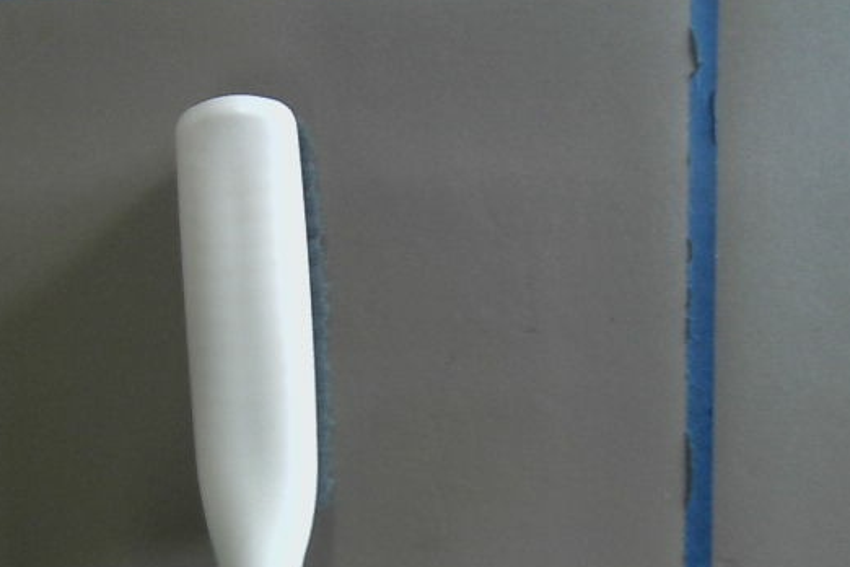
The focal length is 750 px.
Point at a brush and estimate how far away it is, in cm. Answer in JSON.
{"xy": [240, 168], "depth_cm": 23.5}
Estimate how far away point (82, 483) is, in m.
0.303
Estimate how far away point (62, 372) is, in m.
0.302
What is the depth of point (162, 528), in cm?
30.1
